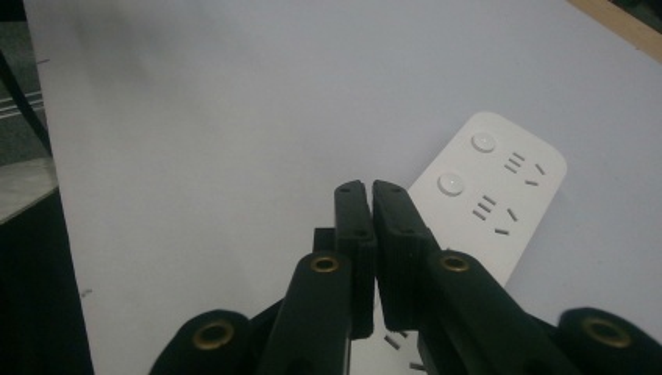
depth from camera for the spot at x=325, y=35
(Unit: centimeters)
31.2 centimetres

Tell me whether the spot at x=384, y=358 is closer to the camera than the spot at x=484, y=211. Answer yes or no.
Yes

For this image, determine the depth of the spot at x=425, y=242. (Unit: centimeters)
7.2 centimetres

